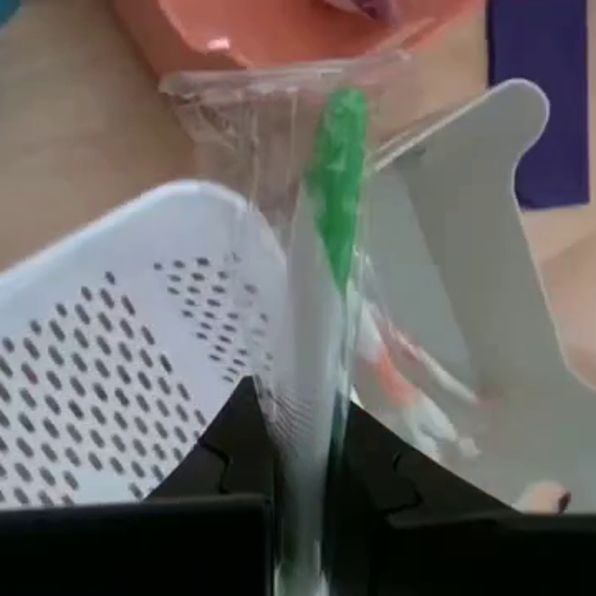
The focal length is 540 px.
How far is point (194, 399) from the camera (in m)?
0.21
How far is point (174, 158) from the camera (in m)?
0.22
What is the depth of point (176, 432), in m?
0.21
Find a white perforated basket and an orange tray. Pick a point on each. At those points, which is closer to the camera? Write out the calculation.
White perforated basket: pixel (37, 403), depth: about 18.9 cm
Orange tray: pixel (278, 24), depth: about 22.9 cm
Comparison: 18.9 < 22.9
Closer to the camera: white perforated basket
